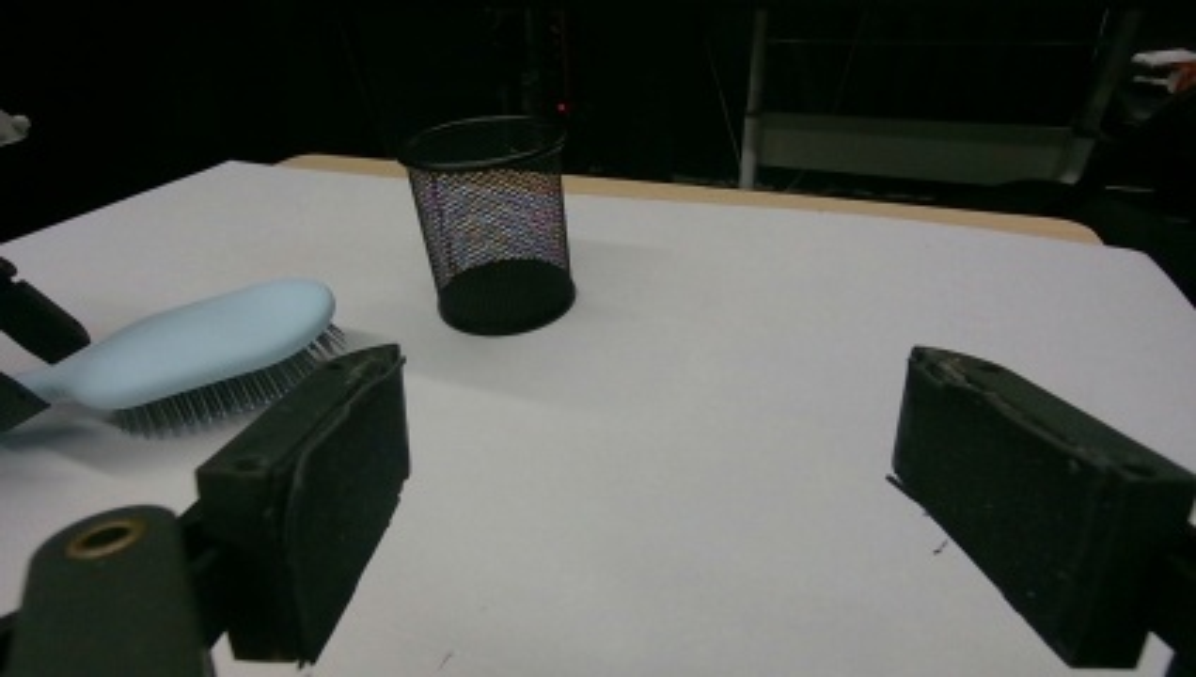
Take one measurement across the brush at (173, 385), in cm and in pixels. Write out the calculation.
Real size ≈ 5.9 cm
Opposite edges: (152, 318), (188, 431)
Size in pixels = √((188 − 152)² + (431 − 318)²) = 119 px
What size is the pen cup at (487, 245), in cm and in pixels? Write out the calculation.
Real size ≈ 12.3 cm
Opposite edges: (479, 120), (494, 334)
Size in pixels = √((494 − 479)² + (334 − 120)²) = 215 px
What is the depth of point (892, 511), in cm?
23.0
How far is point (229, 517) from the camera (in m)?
0.060
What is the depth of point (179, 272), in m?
0.433
